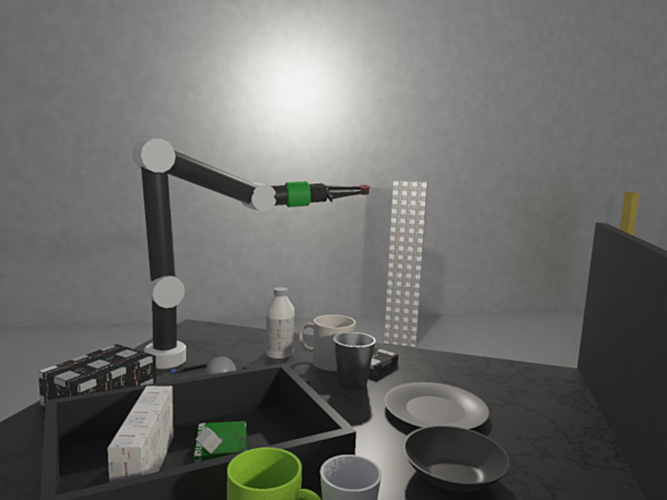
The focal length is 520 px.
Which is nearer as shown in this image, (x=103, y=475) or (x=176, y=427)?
(x=103, y=475)

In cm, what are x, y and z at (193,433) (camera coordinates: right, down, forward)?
(-22.4, 29.3, 82.9)

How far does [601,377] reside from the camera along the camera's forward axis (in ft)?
3.202

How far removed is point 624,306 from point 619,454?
238mm

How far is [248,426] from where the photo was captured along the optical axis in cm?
85.9

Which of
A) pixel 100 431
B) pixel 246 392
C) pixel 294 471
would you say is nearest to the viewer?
pixel 294 471

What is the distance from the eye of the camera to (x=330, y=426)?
2.482 ft

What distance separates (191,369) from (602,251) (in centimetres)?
86.9

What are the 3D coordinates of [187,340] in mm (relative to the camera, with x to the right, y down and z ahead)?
(-350, 216, 1245)

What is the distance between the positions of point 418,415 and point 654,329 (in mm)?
394

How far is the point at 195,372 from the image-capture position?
1.064 metres

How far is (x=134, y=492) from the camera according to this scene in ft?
1.926

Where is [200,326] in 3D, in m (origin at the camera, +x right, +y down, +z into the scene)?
(-0.345, 0.198, 1.350)

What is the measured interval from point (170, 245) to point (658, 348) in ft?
2.824

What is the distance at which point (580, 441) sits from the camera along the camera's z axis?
0.858 m

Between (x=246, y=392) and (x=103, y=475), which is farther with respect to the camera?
(x=246, y=392)

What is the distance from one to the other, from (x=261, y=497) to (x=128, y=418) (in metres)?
0.263

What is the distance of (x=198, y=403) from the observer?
866mm

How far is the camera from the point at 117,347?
3.345 ft

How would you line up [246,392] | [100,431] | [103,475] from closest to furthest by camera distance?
[103,475] → [100,431] → [246,392]

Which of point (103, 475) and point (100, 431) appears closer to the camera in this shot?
point (103, 475)

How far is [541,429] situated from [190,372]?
2.213ft

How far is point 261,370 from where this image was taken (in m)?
0.908
